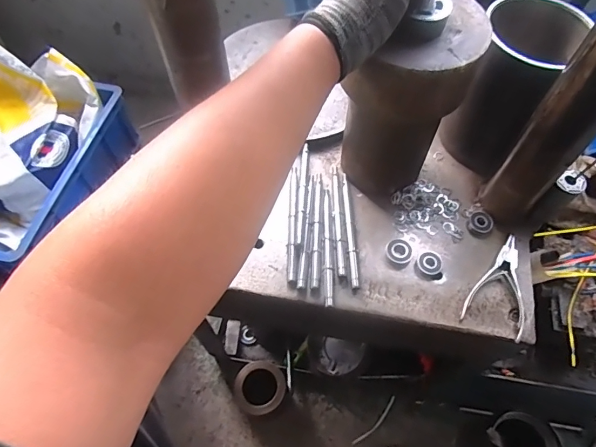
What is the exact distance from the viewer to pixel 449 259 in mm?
517

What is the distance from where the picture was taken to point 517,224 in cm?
53.9

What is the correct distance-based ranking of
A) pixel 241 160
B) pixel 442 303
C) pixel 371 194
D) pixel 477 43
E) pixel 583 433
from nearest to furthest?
1. pixel 241 160
2. pixel 477 43
3. pixel 442 303
4. pixel 371 194
5. pixel 583 433

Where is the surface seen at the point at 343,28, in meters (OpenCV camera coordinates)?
(0.035, -0.151, 0.324)

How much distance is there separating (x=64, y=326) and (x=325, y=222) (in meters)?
0.36

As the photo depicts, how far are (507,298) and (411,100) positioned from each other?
26.8 centimetres

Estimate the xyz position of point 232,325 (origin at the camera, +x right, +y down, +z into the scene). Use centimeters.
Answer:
(-13.4, 21.2, 88.8)

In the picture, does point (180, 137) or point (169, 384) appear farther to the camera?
point (169, 384)

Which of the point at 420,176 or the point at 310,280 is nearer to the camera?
the point at 310,280

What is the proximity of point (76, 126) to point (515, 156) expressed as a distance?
0.79 metres

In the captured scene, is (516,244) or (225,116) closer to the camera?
(225,116)

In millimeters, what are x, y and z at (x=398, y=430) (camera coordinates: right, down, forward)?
(200, 409, 818)

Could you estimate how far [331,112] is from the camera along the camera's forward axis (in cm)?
61.2

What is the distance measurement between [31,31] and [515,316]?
53.62 inches

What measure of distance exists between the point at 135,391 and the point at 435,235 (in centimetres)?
41.3

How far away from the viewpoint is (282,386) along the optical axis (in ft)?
2.39

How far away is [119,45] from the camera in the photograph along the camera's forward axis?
1176 mm

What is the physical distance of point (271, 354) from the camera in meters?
0.88

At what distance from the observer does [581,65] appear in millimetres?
353

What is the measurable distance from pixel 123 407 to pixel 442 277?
0.39 metres

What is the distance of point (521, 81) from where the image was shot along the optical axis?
0.45 meters

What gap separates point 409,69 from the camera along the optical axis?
1.234 feet

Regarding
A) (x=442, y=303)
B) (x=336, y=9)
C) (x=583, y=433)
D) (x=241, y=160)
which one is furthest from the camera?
(x=583, y=433)
